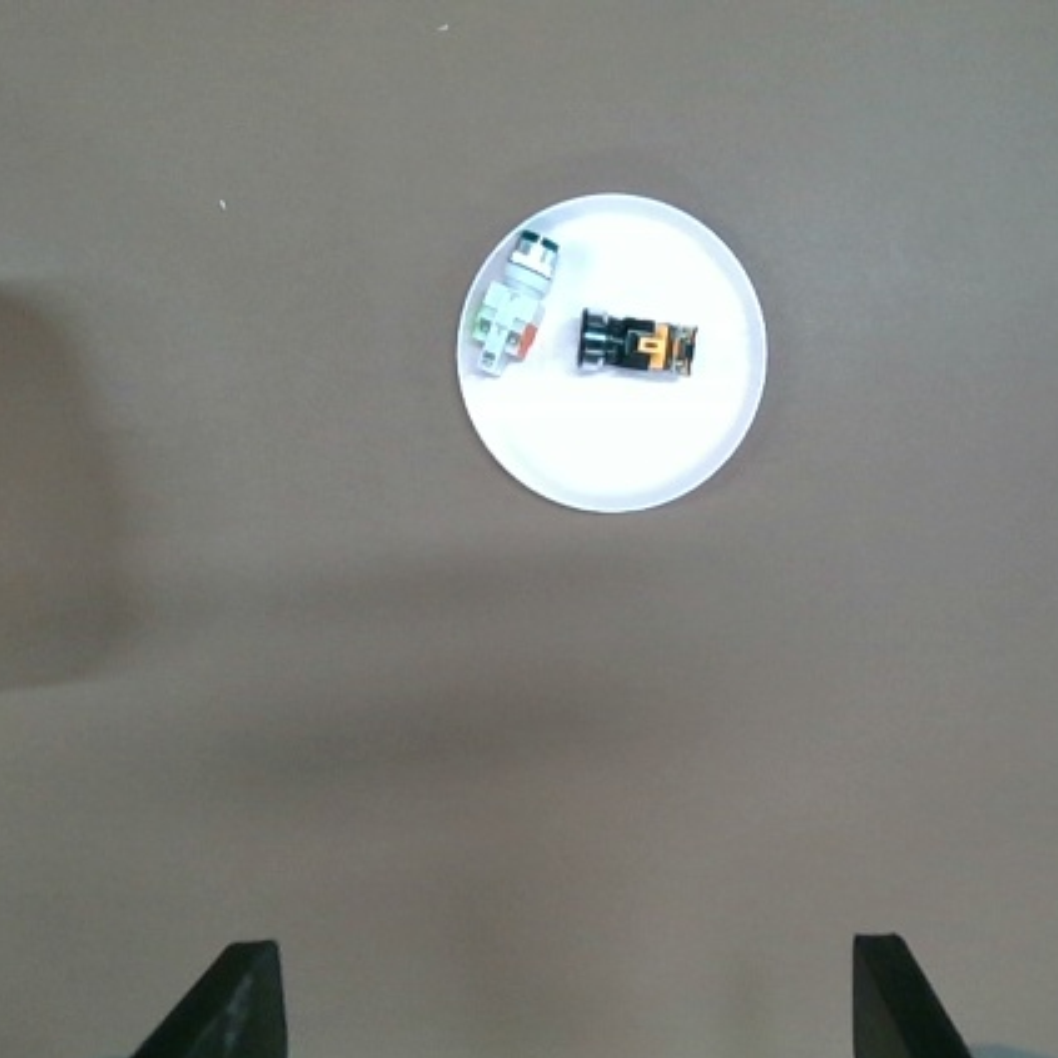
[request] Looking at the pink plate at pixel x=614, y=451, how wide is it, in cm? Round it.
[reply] 19 centimeters.
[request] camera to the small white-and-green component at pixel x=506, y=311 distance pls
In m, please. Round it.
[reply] 0.55 meters.
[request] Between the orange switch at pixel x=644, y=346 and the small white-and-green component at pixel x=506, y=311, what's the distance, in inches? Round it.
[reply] 3 inches.
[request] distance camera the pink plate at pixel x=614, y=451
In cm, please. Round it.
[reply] 60 centimeters.
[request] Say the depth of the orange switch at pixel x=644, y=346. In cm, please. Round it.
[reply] 57 centimeters.
